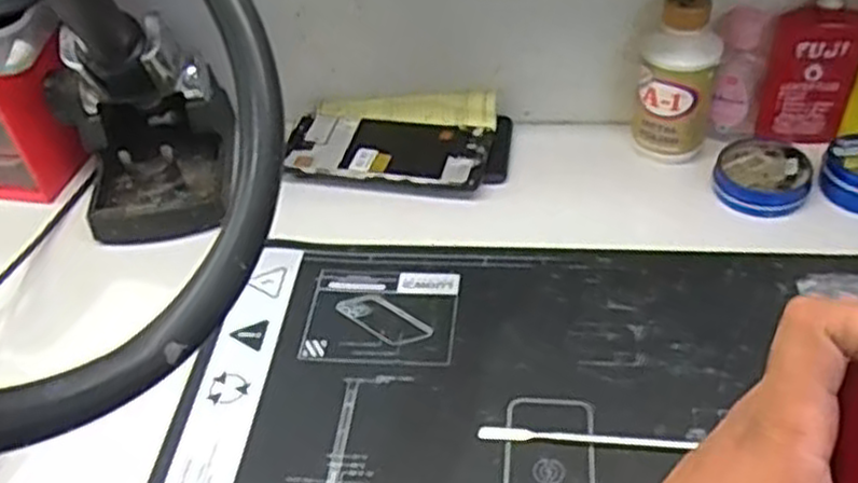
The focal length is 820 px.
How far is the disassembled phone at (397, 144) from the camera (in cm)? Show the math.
Edge pixels: (286, 144), (511, 144)
Actual span across the line of sight ≈ 16.9 cm
Span in the image = 511 − 286 = 225 px
Distance = focal length × actual span / span in the image = 820 × 16.9 / 225 = 61.6 cm
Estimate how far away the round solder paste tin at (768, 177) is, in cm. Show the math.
Edge pixels: (712, 177), (813, 177)
Actual span across the line of sight ≈ 6.9 cm
Span in the image = 813 − 712 = 101 px
Distance = focal length × actual span / span in the image = 820 × 6.9 / 101 = 56.0 cm
